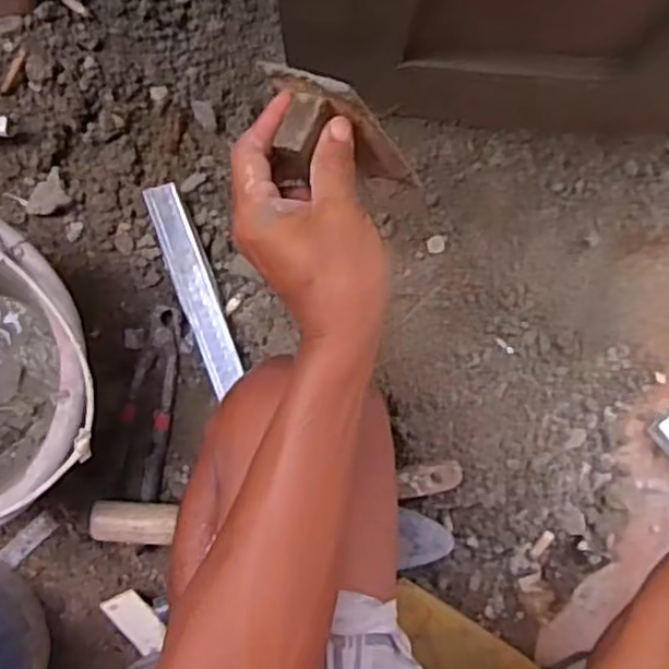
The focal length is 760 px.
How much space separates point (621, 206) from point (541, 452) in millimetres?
239

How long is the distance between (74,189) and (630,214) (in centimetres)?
50.3

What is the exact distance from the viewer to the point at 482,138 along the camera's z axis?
29.33 inches

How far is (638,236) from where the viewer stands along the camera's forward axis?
75.8 cm

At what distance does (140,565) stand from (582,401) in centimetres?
43.3

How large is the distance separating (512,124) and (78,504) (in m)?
0.53

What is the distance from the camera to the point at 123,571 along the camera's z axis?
66.3 cm

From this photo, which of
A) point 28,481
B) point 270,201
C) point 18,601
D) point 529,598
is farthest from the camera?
point 529,598

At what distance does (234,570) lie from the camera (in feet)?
1.27

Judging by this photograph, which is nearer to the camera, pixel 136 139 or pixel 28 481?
pixel 28 481

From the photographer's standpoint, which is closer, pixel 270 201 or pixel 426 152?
pixel 270 201

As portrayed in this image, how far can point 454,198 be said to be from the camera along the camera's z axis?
0.74m

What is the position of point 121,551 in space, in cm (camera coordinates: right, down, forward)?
(-19.4, 19.9, 66.4)

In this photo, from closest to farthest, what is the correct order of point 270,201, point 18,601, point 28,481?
point 270,201 → point 28,481 → point 18,601

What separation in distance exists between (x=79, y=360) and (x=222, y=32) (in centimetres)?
36.3

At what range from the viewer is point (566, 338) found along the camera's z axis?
0.74 meters

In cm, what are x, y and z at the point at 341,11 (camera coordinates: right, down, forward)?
(0.1, -21.9, 54.3)

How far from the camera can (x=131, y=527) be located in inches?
23.93

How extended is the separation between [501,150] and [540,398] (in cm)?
23.1

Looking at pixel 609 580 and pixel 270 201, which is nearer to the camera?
pixel 270 201

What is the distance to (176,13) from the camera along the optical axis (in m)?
0.69

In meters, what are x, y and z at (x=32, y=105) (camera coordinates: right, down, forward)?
(-0.264, -0.200, 0.646)

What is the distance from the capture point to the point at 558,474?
2.341ft
